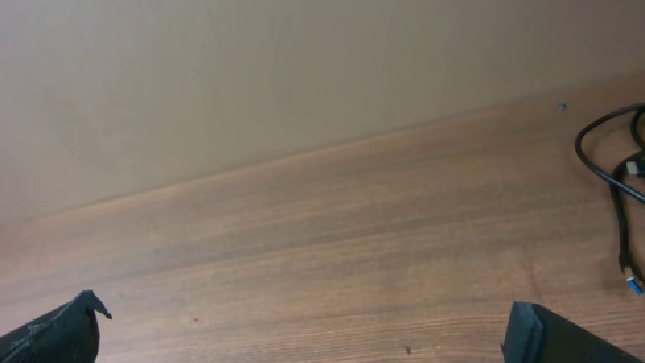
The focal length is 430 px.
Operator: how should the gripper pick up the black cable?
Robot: Grip it gently on the black sleeve, away from the coloured end, and lift slowly so it doesn't snag.
Operator: Which one is more in the foreground, the spot at (225, 136) or the spot at (270, 201)?
Robot: spot at (270, 201)
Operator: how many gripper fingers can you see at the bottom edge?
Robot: Two
Operator: Does the spot at (270, 177) appear closer to the camera than the small blue-tipped plug at pixel (633, 277) in this picture?
Robot: No.
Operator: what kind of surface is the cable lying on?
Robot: It's lying on a brown surface with a wood grain look.
Operator: From where this photo was taken, how far away is the spot at (327, 275)? Report lengths in mm. Just the number.
Robot: 397
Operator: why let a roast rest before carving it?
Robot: Resting helps the meat hold onto its juices when it's cut.
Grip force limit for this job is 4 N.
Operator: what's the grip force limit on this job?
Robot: The grip force limit is 4 N.
